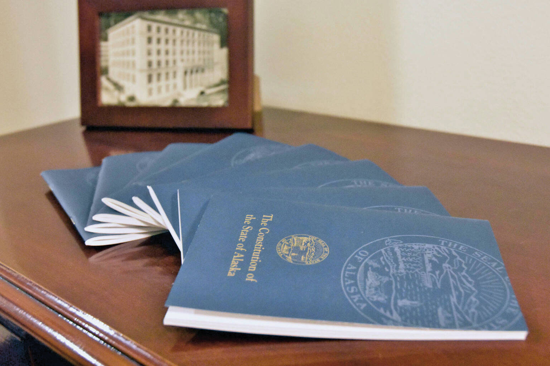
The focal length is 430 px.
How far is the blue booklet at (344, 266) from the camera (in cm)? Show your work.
Opposite edges: (170, 291), (526, 323)
Physical size ≈ 31.7 cm
Size in the image = √((526 - 170)² + (323 - 291)²) = 357 px
Distance = focal length × physical size / size in the image = 430 × 31.7 / 357 = 38.2 cm
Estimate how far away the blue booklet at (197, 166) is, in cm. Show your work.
Opposite edges: (107, 196), (286, 145)
Physical size ≈ 28.7 cm
Size in the image = √((286 - 107)² + (196 - 145)²) = 186 px
Distance = focal length × physical size / size in the image = 430 × 28.7 / 186 = 66.3 cm
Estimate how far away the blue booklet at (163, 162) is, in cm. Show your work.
Opposite edges: (131, 183), (203, 143)
Physical size ≈ 13.6 cm
Size in the image = √((203 - 131)² + (183 - 143)²) = 82 px
Distance = focal length × physical size / size in the image = 430 × 13.6 / 82 = 71.3 cm
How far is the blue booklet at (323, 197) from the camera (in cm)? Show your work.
Opposite edges: (181, 245), (440, 202)
Physical size ≈ 31.3 cm
Size in the image = √((440 - 181)² + (245 - 202)²) = 263 px
Distance = focal length × physical size / size in the image = 430 × 31.3 / 263 = 51.2 cm
